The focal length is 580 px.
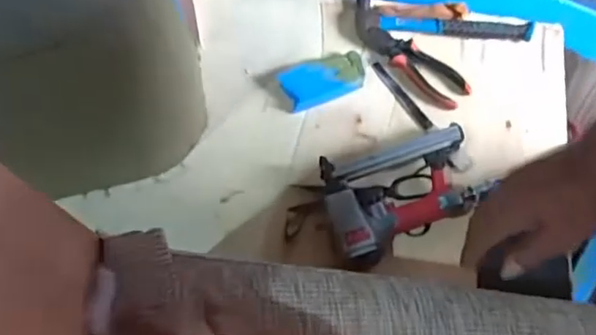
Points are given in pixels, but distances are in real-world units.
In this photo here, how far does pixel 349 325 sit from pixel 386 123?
0.386m

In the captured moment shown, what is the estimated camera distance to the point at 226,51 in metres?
0.877

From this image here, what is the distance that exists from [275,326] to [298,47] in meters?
0.494

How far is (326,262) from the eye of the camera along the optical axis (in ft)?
2.437

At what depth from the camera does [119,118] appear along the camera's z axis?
0.705 meters

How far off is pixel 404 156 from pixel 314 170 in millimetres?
129

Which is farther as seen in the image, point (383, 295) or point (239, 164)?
point (239, 164)

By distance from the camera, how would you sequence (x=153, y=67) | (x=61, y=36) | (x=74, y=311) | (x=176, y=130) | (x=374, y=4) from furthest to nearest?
1. (x=374, y=4)
2. (x=176, y=130)
3. (x=153, y=67)
4. (x=61, y=36)
5. (x=74, y=311)

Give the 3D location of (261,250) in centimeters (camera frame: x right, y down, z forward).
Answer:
(-4.4, 10.3, 73.8)

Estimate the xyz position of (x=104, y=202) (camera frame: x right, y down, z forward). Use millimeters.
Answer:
(-254, 44, 795)

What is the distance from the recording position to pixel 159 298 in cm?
50.3

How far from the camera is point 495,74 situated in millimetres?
850

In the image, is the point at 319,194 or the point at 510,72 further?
the point at 510,72

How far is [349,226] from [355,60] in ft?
0.845

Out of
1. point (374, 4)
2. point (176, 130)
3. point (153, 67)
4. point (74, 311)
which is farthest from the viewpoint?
point (374, 4)

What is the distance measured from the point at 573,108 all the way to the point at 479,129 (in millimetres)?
355

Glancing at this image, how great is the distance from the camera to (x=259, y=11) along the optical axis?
0.905 m

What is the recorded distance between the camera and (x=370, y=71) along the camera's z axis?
33.13 inches

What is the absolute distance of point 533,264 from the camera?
1.608 ft

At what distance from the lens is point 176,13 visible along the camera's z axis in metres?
0.694

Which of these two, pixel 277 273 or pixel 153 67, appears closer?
pixel 277 273

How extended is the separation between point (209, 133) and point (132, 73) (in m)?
0.165

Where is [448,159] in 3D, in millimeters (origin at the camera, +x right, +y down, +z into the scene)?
(204, -12, 770)
